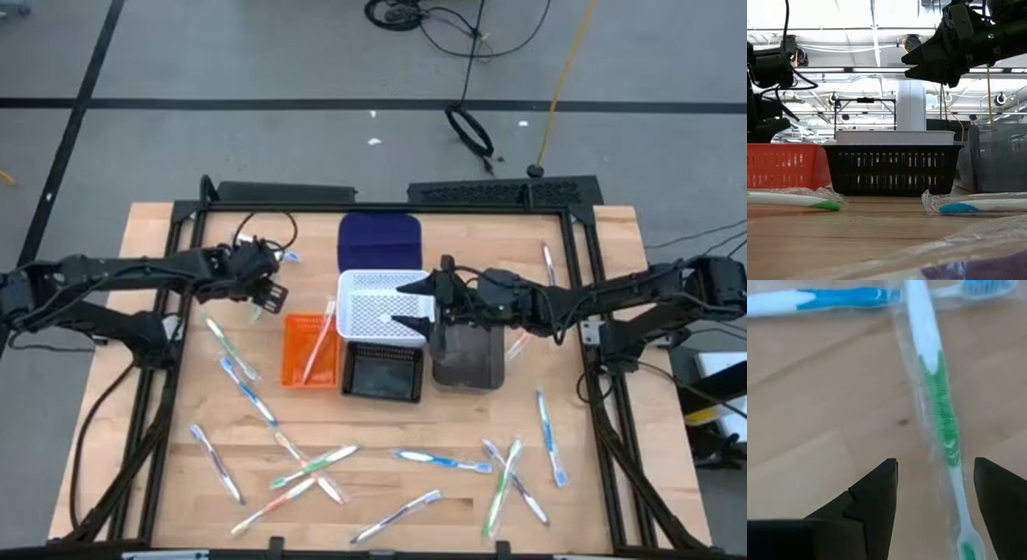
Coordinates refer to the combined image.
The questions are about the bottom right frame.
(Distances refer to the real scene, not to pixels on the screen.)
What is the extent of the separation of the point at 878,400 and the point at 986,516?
0.268 feet

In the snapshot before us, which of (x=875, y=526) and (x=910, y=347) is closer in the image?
(x=875, y=526)

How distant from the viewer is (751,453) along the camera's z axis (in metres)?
0.150

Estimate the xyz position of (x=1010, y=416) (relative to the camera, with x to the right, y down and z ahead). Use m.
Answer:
(0.067, -0.002, 0.131)

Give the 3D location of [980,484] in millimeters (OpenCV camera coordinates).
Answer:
(36, 25, 94)

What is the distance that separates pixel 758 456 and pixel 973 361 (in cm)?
13.3

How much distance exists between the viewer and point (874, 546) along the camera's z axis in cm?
6.8

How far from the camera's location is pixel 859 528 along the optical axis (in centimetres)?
5.6

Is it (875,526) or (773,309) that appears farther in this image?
(773,309)

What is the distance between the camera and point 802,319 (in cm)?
15.5

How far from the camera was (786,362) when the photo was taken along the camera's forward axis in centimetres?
15.3

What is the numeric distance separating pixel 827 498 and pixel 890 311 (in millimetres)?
112

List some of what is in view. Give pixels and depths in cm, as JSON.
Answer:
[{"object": "green-handled toothbrush", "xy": [940, 413], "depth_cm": 12.7}, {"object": "blue-handled toothbrush", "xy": [807, 302], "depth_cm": 14.7}]

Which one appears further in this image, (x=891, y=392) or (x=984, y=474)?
(x=891, y=392)

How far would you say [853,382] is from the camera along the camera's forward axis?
14.6 centimetres

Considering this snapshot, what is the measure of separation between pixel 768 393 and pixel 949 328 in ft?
0.364

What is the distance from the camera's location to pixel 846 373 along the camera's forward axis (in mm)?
147

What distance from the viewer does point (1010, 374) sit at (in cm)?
13.3
